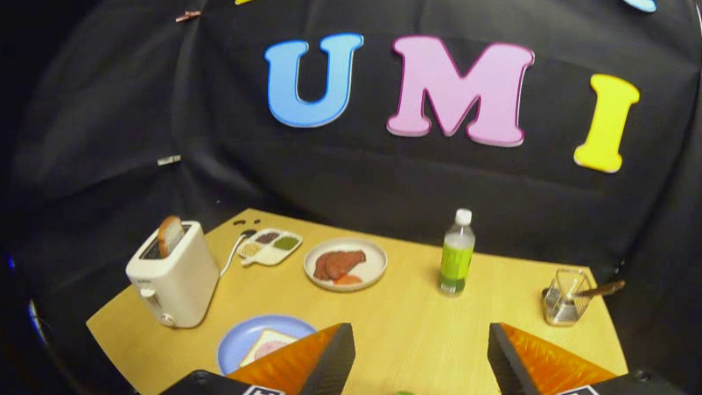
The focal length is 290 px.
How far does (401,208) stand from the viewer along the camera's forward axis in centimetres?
80.4

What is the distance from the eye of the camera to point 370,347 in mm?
441

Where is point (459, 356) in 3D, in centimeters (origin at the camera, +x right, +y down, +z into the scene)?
(16.7, 31.1, 39.2)

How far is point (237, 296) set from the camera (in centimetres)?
58.4

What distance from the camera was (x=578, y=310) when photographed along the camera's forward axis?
0.38 m

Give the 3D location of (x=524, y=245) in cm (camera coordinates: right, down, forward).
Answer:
(48.2, 15.5, 68.8)

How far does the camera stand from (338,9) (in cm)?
63.5

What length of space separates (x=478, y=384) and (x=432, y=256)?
411 millimetres

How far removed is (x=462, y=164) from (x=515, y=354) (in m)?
0.65

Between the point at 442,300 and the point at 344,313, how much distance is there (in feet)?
0.67

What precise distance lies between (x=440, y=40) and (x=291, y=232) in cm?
73.0

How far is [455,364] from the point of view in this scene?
14.75 inches

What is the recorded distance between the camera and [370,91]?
2.287ft

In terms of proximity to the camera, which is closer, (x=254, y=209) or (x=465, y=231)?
(x=465, y=231)

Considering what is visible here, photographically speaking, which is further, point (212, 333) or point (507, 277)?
point (507, 277)

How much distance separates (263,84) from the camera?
82.9cm

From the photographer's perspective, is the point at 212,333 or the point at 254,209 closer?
the point at 212,333

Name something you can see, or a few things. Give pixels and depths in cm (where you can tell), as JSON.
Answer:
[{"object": "divided dish", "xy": [270, 245], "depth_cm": 77.3}, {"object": "tabletop", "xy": [404, 327], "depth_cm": 47.9}, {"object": "white toaster", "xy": [173, 273]}, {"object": "blue plate", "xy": [240, 340], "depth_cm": 42.6}, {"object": "round white plate", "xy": [345, 263], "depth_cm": 66.0}, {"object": "clear glass jar", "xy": [565, 299]}]
